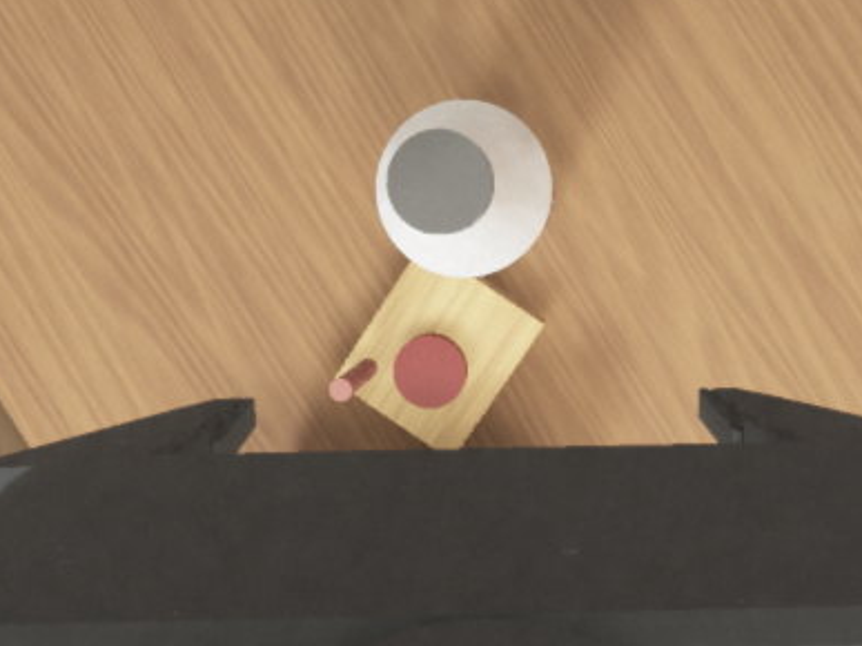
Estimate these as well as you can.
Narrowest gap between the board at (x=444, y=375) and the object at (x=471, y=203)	6 mm
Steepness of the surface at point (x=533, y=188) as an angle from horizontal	64°
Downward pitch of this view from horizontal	78°
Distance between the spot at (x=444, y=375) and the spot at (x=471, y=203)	180 mm
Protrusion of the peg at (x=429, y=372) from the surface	9 mm
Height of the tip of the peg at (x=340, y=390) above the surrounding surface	51 mm
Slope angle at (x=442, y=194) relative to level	0°
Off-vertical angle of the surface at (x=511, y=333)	90°
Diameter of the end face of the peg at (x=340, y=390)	10 mm
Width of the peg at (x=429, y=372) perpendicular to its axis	37 mm
